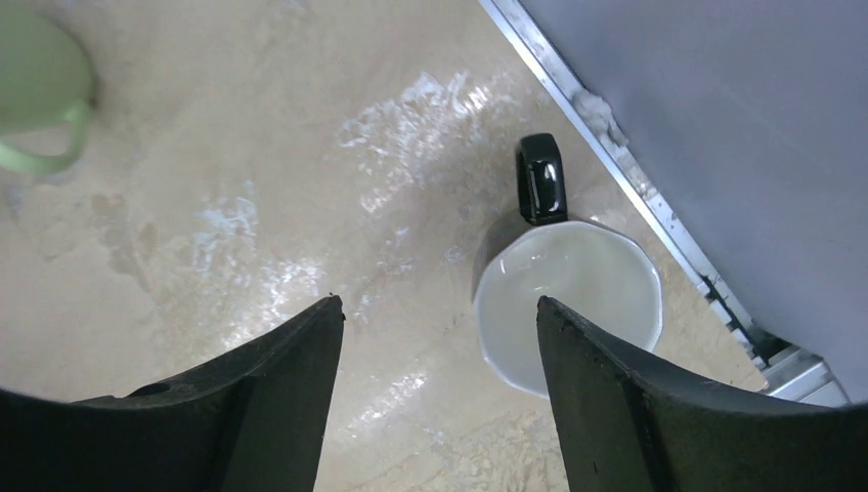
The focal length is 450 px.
how far do the fingers have to go forward to get to the green mug
(in centimeters) Roughly is fine. Spell it out.
=> Sixteen centimetres.
What's the left-right separation from the fingertips to the green mug, in centimeters? Roughly is fine. Spell it out.
=> Left by twenty-two centimetres.
